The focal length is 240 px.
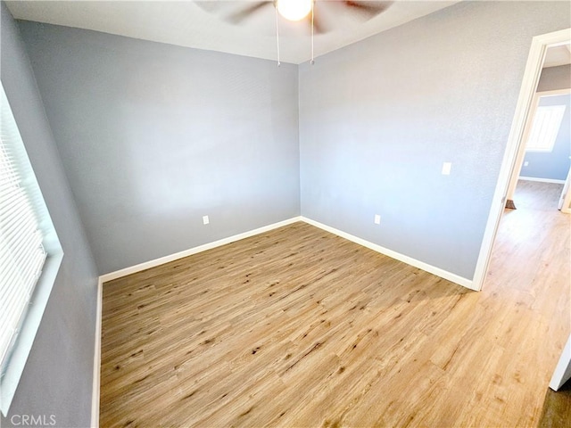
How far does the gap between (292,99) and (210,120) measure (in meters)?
1.34

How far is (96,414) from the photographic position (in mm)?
1327

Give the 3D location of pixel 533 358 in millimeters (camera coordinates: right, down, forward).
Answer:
(1677, 976, 1592)

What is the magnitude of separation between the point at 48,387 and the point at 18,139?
1.25m

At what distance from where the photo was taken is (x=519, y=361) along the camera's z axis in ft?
5.16

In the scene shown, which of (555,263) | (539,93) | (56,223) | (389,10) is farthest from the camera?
(539,93)

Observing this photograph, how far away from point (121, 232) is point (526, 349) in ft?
12.2

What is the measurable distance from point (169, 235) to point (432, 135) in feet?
10.3

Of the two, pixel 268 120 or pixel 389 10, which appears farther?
pixel 268 120

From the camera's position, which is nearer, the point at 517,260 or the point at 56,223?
the point at 56,223

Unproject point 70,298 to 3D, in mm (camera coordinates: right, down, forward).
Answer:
(-1287, 503, 1403)

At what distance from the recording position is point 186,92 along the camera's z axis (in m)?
2.66

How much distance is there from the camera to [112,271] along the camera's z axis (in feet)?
8.68

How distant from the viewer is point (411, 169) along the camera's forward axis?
253 cm

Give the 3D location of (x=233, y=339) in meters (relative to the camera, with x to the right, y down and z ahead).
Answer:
(-0.41, 0.98, 1.84)

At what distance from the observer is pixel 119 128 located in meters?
2.39

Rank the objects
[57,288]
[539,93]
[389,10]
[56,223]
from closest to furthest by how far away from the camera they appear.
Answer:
1. [57,288]
2. [56,223]
3. [389,10]
4. [539,93]

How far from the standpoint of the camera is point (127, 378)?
5.12 feet

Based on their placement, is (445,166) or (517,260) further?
(517,260)

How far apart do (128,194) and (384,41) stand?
317cm

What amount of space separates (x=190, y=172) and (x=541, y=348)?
3.54 meters

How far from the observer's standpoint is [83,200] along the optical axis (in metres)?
2.35

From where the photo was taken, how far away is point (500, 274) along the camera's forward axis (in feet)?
8.22
